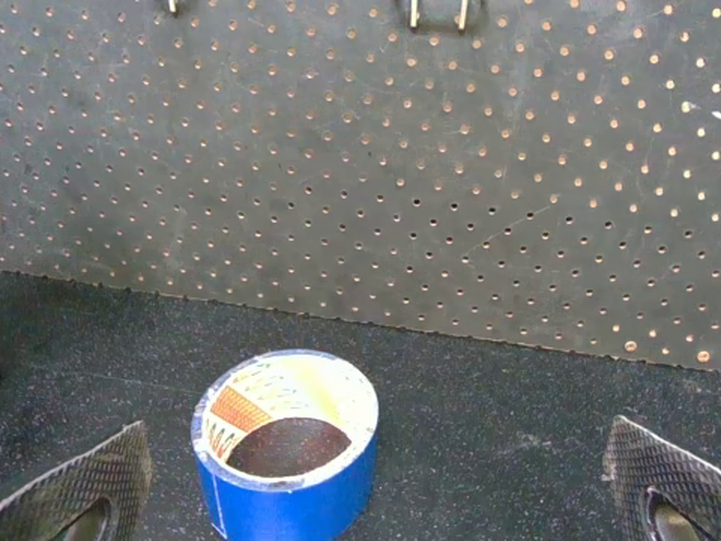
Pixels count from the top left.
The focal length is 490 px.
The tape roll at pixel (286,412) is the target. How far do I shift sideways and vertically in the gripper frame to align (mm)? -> left by 58 / down by 135
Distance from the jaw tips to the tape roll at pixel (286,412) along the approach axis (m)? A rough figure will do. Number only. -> 0.14
